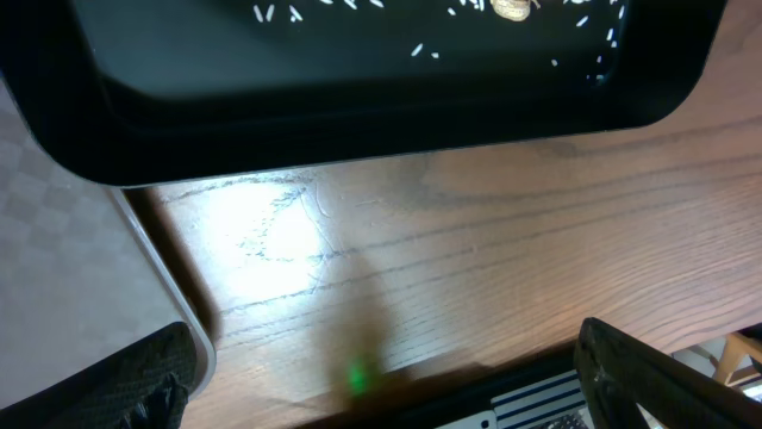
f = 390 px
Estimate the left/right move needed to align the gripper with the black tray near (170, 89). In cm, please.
9.2 cm to the left.
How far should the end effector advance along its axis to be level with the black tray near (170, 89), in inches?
Roughly 4.1 in ahead of the tips.
